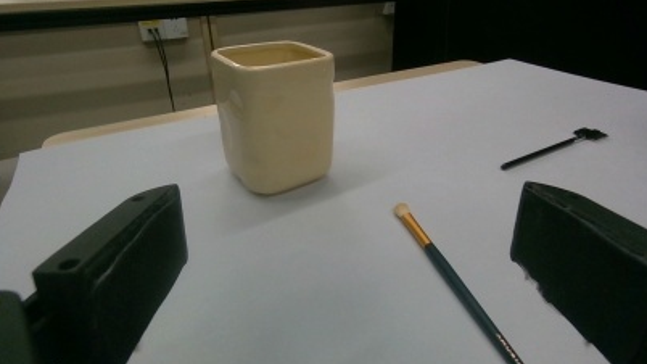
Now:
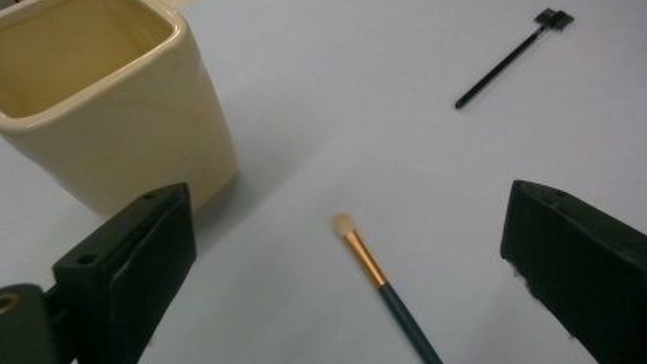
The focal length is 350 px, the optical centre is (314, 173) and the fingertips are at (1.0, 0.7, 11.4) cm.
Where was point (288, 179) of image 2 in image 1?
[365, 184]
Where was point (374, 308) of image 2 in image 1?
[419, 259]
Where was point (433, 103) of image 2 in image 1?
[483, 164]
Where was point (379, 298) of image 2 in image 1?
[424, 253]
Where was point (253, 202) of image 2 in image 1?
[335, 192]
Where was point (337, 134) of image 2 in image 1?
[406, 168]
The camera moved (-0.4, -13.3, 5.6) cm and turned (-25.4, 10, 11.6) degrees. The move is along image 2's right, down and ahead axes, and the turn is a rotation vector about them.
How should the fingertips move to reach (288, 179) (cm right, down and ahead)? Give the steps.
Same point in image 1: (365, 184)
Lens distortion: small
Without the rotation = (365, 184) rotated by (25.4, -10, -11.6) degrees = (289, 16)
Parallax in y = 16 - 179 = -163 px
Pixels from centre = 16 - 173 = -157 px
Depth = (focal length * move down - pixels from centre * move ahead) / parallax = (350 * (-13.3) - (-157) * 5.6) / (-163) = (-4655 - (-879.2)) / (-163) = -3775.8 / (-163) = 23.2 cm
Right of the camera = (x - centre x) * depth / focal length = (288 - 314) * 23.2 / 350 = -1.7 cm
Down from the camera = (y - centre y) * depth / focal length = (179 - 173) * 23.2 / 350 = 0.4 cm
Offset = (right, down, depth) - fingertips = (-1.7, 0.4, 23.2) - (1.0, 0.7, 11.4) = (-2.7, -0.3, 11.8) cm
Between the fingers? no
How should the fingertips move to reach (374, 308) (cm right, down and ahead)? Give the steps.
Same point in image 1: (419, 259)
Lens distortion: small
Without the rotation = (419, 259) rotated by (25.4, -10, -11.6) degrees = (354, 85)
Parallax in y = 85 - 308 = -223 px
Pixels from centre = 85 - 173 = -88 px
Depth = (focal length * move down - pixels from centre * move ahead) / parallax = (350 * (-13.3) - (-88) * 5.6) / (-223) = (-4655 - (-492.8)) / (-223) = -4162.2 / (-223) = 18.7 cm
Right of the camera = (x - centre x) * depth / focal length = (374 - 314) * 18.7 / 350 = 3.2 cm
Down from the camera = (y - centre y) * depth / focal length = (308 - 173) * 18.7 / 350 = 7.2 cm
Offset = (right, down, depth) - fingertips = (3.2, 7.2, 18.7) - (1.0, 0.7, 11.4) = (2.2, 6.5, 7.3) cm
Between the fingers? no
